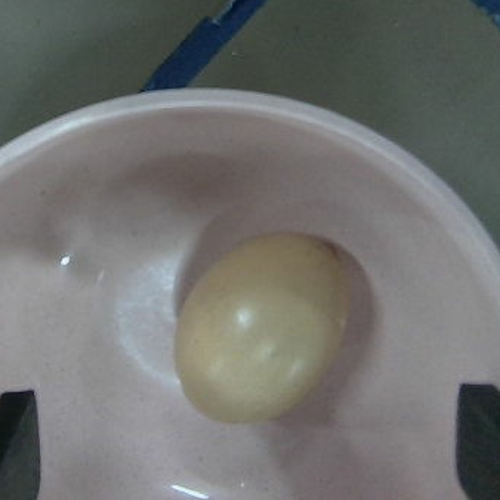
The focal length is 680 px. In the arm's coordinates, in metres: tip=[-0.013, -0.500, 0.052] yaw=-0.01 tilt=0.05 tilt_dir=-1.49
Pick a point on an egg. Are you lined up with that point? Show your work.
Egg: at (262, 320)
Going straight down, the gripper lands at: (235, 364)
Error right in the image ≈ 0.007 m
Error up in the image ≈ 0.012 m
Image right, in the arm's axes = (cos(yaw), sin(yaw)) = (cos(-0.01), sin(-0.01)) = (1.000, -0.010)
Image up, in the arm's axes = (-sin(yaw), cos(yaw)) = (0.010, 1.000)
Move = error right * image right + error up * image up = 0.007 * (1.000, -0.010) + 0.012 * (0.010, 1.000) = (0.007, 0.012) m
Target = tip + move = (-0.013, -0.500) + (0.007, 0.012) = (-0.006, -0.488) m
Distance to move = sqrt(0.007^2 + 0.012^2) = 0.014 m
Lined up (within 0.02 m)? 0.014 < 0.02, so yes
